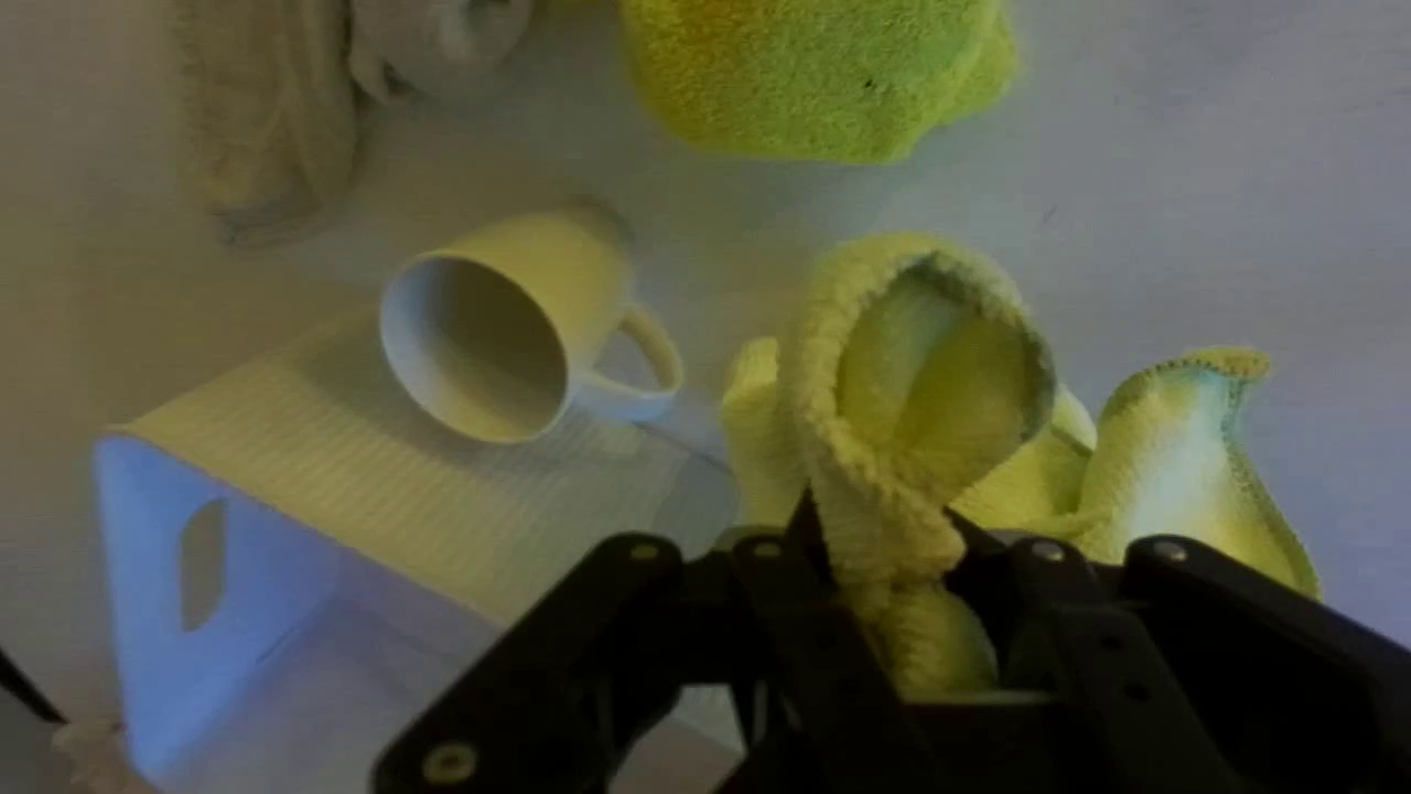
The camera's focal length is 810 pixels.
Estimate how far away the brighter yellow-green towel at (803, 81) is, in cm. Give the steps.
True size ≈ 13.3 cm
Edge pixels: (637, 81), (1009, 81)
Apparent size = 1009 - 637 = 372 px
Distance = focal length · true size / apparent size = 810 · 13.3 / 372 = 29.0 cm
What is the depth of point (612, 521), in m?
0.369
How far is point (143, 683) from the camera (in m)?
0.439
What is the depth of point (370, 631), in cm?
58.7
